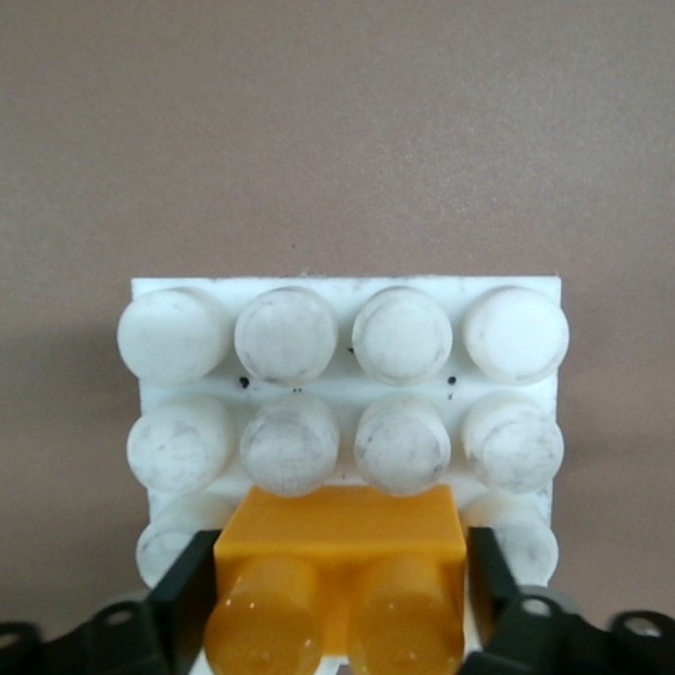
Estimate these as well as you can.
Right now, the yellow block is 34mm from the gripper tips.
